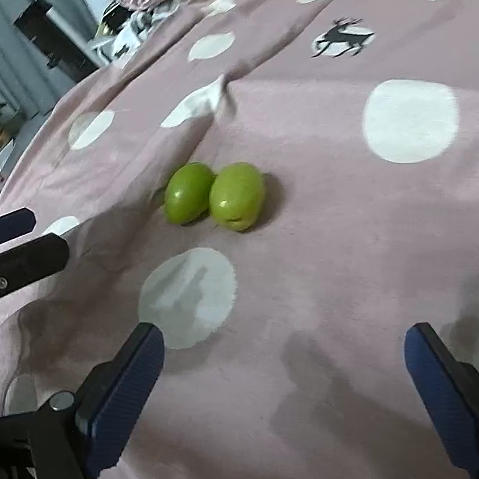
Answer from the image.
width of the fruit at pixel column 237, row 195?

3.4 cm

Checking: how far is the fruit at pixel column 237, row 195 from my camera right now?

21.4 cm

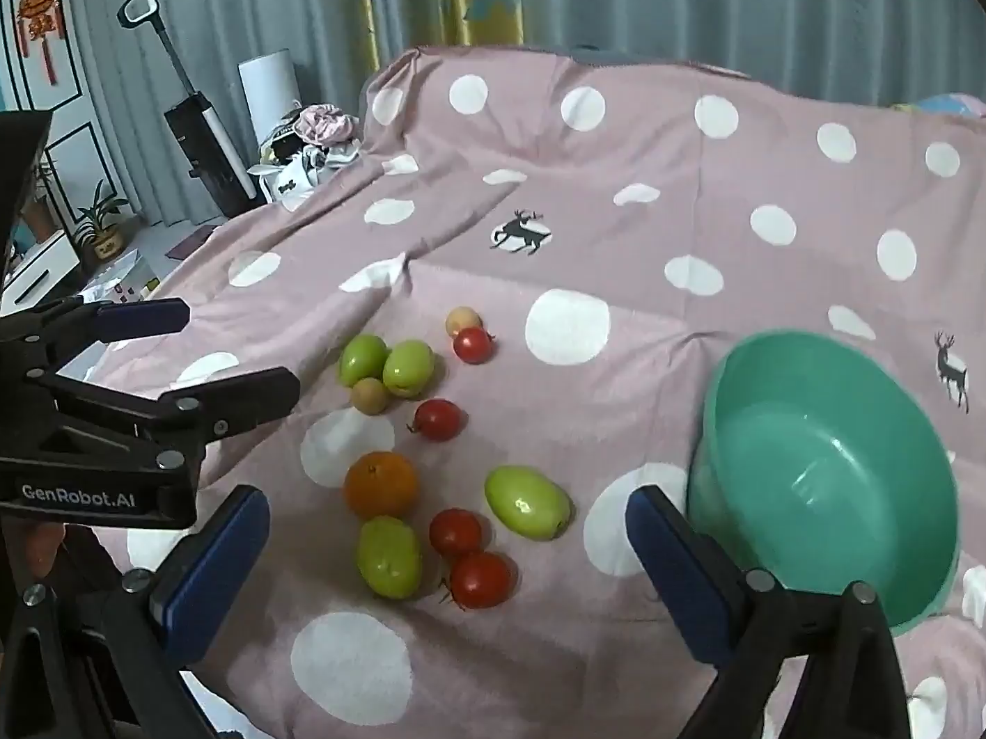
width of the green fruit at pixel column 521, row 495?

3.5 cm

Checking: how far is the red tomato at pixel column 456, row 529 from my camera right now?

22.0 cm

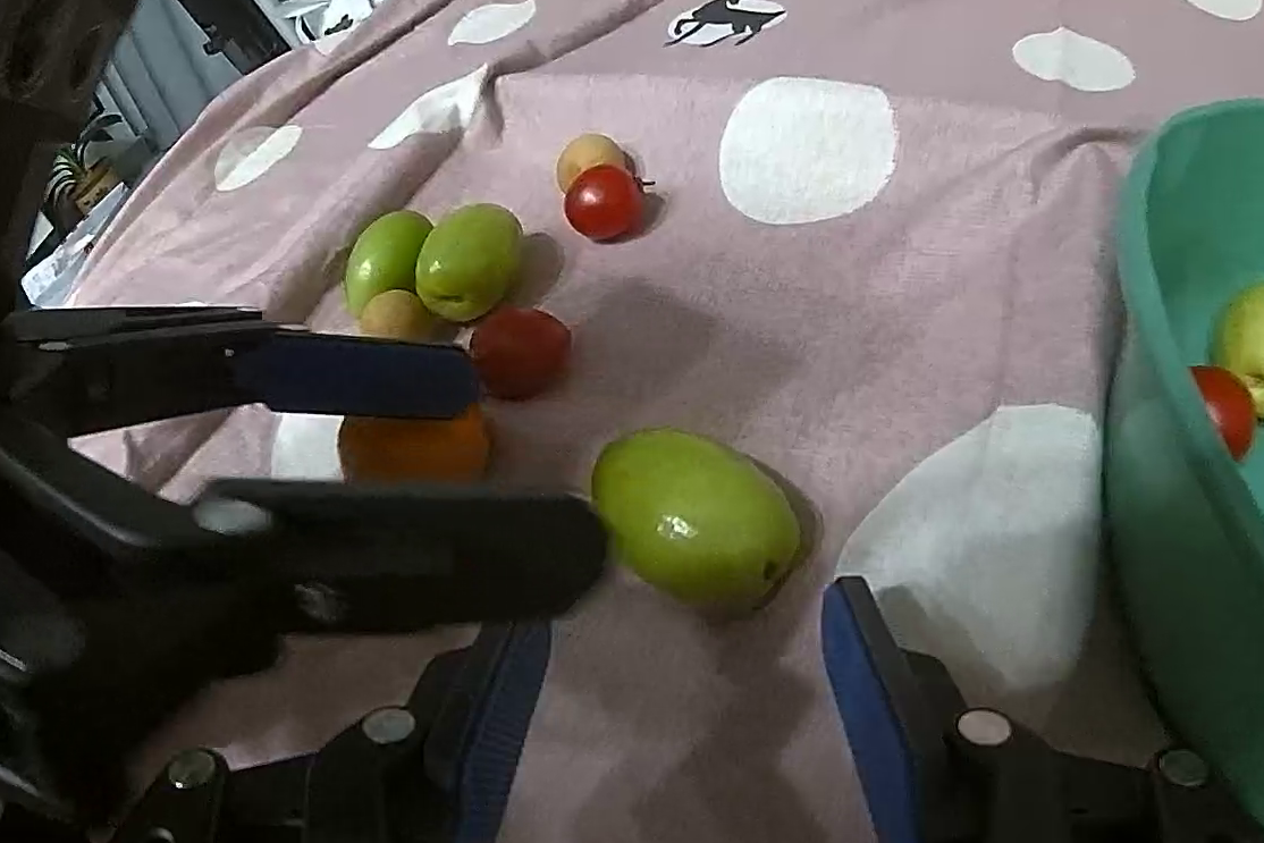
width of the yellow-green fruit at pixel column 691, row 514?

3.4 cm

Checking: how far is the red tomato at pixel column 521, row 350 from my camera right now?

20.1 cm

